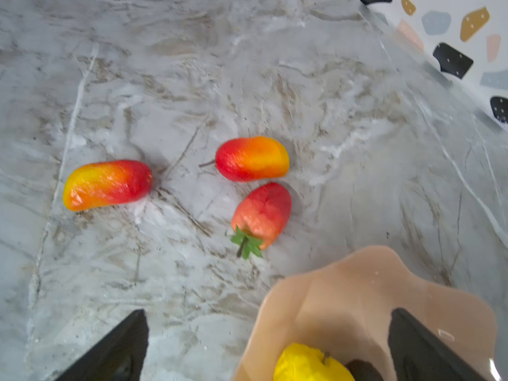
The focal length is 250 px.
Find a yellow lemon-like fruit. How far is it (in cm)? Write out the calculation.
Pixel: (312, 380)
Edges: (274, 373), (350, 373)
Span in the image = 350 - 274 = 76 px
Physical span ≈ 5.8 cm
Depth = focal length · physical span / span in the image = 250 · 5.8 / 76 = 19.1 cm
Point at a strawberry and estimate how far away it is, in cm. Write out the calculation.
Pixel: (261, 216)
Edges: (239, 244), (284, 187)
Span in the image = √((284 - 239)² + (244 - 187)²) = 73 px
Physical span ≈ 7.5 cm
Depth = focal length · physical span / span in the image = 250 · 7.5 / 73 = 25.7 cm
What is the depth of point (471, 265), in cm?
28.5
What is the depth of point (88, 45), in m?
0.327
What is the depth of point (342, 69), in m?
0.350
